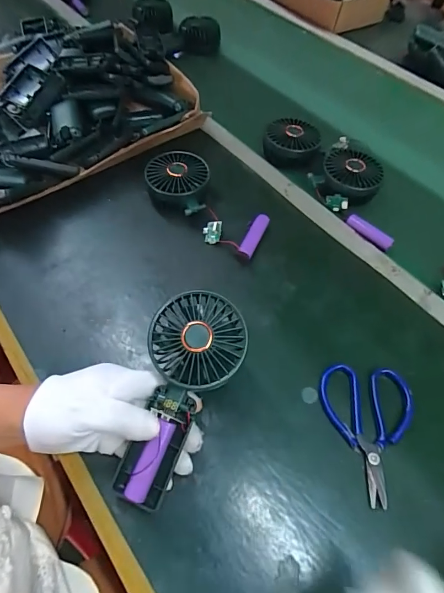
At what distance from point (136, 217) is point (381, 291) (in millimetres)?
331

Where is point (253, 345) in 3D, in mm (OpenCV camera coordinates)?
(34, 52, 423)

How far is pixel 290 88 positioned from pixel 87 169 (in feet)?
2.23

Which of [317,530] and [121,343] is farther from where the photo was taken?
[121,343]

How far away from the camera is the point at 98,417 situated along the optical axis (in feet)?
1.05

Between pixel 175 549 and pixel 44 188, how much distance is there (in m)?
0.42

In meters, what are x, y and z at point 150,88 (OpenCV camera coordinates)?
(-0.117, -0.343, 0.613)

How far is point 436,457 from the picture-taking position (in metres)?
0.38

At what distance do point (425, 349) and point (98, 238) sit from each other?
41.7 centimetres

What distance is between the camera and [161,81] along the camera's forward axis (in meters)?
0.60

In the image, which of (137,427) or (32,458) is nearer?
(137,427)

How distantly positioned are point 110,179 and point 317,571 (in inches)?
20.51

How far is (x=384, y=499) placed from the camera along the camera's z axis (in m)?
0.35

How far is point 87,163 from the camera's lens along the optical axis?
522 mm

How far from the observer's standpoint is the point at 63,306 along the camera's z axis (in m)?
0.45

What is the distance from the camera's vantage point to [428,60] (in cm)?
78.6

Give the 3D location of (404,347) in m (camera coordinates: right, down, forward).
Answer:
(0.199, 0.054, 0.432)

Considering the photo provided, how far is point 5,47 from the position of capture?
2.068ft

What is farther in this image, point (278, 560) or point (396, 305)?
point (396, 305)

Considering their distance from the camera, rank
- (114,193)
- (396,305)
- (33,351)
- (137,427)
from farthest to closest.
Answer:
1. (114,193)
2. (396,305)
3. (33,351)
4. (137,427)

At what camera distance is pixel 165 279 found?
18.68 inches

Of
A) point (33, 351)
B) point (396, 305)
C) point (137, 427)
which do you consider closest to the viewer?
point (137, 427)

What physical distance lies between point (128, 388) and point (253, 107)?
63.5 centimetres
